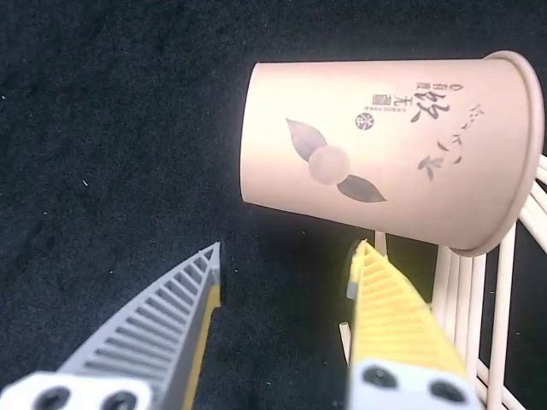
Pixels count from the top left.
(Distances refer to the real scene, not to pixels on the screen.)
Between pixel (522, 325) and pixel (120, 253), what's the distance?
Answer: roughly 188 millimeters
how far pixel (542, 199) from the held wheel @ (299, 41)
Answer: I can't spot any held wheel.
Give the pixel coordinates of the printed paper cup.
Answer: (385, 161)
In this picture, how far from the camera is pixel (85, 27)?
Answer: roughly 182 millimeters
